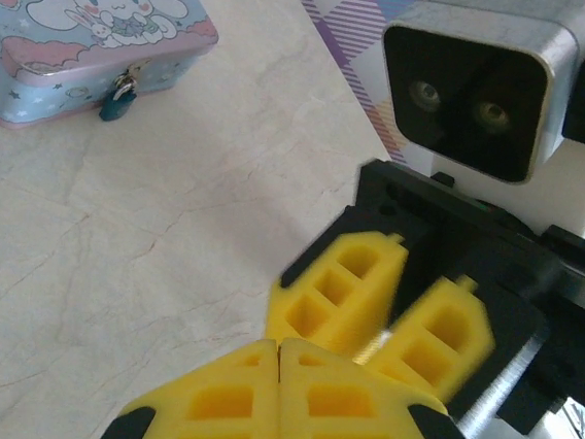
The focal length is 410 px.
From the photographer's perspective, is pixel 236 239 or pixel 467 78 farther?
pixel 236 239

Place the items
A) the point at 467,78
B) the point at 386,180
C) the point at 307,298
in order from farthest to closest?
the point at 386,180
the point at 307,298
the point at 467,78

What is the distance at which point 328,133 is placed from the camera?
553 millimetres

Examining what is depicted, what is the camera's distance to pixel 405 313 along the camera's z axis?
0.505 ft

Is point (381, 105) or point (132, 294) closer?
point (132, 294)

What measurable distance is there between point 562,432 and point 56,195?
0.946 meters

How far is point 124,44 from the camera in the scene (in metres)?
0.270

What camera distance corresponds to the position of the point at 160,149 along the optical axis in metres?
0.353

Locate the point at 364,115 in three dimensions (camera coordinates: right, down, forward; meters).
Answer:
(0.113, -0.165, 0.643)

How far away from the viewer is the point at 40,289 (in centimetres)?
25.5

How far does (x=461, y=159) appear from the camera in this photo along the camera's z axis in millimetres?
122

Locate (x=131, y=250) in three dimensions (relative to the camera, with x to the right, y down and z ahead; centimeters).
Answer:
(-12.4, 2.4, 30.6)

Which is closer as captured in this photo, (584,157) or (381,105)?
(584,157)

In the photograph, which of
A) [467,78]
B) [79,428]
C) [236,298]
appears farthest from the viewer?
[236,298]

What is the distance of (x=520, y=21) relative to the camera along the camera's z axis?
0.086 meters

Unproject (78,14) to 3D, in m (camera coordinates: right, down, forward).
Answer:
(-0.139, -0.133, 0.252)

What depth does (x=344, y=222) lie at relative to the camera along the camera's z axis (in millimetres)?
134

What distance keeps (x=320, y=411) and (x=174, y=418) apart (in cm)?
2.7

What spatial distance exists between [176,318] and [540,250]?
10.39 inches

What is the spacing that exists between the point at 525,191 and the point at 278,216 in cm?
30.8

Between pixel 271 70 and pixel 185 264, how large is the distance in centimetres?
29.1

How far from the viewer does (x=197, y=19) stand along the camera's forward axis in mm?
330

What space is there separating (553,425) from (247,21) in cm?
87.1
